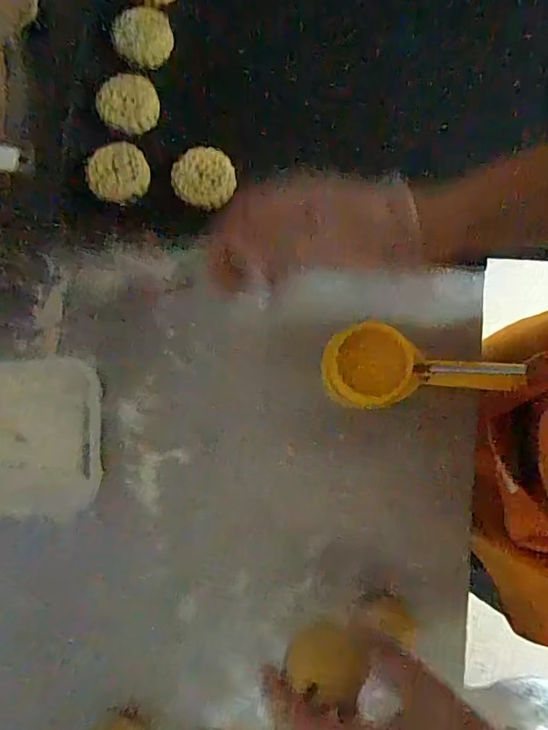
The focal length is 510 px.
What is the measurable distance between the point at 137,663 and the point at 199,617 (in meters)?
0.077

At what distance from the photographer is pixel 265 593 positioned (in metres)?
0.560

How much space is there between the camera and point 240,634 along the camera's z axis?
55.0 centimetres

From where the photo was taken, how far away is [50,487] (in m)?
0.567

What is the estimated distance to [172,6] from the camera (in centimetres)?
61.0

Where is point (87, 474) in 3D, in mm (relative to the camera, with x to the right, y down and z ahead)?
(-207, 121, 579)

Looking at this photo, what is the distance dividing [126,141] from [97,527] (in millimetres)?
439

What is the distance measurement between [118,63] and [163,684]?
69.0 cm

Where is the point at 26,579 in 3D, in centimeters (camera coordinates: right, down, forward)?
(-25.8, 22.5, 54.9)

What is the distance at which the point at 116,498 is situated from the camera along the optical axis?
22.85 inches

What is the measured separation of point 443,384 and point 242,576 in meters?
0.303

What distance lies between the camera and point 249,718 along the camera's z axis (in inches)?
20.50

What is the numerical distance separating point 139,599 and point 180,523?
0.087 meters

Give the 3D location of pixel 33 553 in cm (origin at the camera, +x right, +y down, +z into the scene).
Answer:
(-25.4, 20.0, 55.5)

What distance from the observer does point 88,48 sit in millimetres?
579

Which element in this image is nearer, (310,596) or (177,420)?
(310,596)

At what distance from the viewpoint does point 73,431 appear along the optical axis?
583 millimetres

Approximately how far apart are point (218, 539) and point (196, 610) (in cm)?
7.6

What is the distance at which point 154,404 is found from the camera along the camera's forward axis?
61.3 cm
